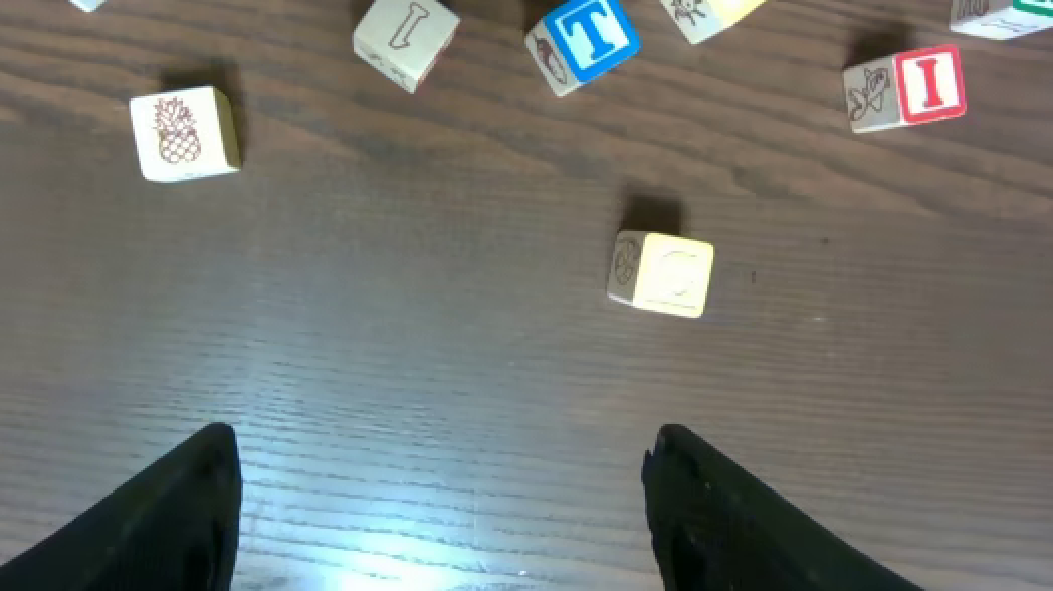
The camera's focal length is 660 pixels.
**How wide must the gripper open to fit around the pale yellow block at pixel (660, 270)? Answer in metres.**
0.041

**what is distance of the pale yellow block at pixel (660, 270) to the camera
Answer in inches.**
10.1

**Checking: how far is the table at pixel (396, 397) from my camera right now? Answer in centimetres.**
27.8

